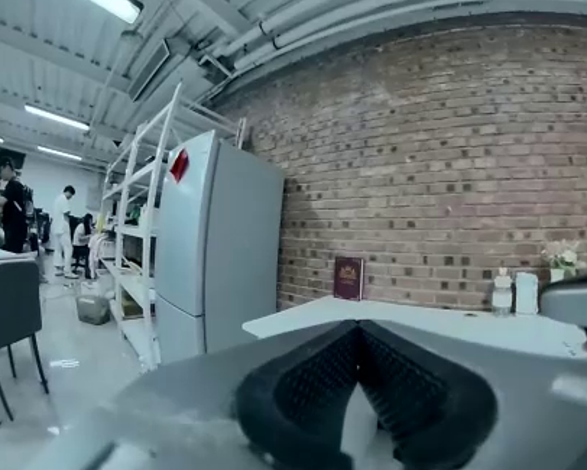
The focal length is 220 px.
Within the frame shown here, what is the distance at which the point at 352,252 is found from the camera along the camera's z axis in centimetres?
111.7

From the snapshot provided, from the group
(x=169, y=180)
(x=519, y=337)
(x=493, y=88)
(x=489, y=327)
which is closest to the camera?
(x=519, y=337)

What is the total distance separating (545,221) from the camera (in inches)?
21.07

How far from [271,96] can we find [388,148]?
114.1 cm

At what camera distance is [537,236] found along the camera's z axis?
56.3cm

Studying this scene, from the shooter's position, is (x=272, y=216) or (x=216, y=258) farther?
(x=272, y=216)

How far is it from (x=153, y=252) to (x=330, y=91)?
1494 millimetres

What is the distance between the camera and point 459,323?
0.639 meters

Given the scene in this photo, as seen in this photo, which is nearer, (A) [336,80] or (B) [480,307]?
(B) [480,307]

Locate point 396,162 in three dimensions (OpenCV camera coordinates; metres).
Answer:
(0.511, -0.364, 0.973)

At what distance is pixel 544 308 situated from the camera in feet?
1.594

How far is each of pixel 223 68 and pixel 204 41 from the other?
1.495ft

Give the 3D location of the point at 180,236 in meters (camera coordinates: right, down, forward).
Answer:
(-0.545, 0.015, 1.048)

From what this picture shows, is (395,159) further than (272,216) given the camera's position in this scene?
No

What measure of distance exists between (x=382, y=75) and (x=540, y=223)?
1.172 metres

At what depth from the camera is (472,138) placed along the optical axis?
733 millimetres

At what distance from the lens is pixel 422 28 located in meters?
0.842

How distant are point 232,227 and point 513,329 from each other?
1.233m

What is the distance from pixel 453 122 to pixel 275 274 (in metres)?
1.290

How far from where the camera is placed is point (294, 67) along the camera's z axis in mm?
1480

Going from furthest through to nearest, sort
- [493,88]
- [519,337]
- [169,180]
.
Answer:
[169,180]
[493,88]
[519,337]

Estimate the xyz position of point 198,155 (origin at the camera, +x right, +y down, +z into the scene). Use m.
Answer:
(-0.462, -0.363, 1.004)

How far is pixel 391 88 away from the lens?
0.986 metres
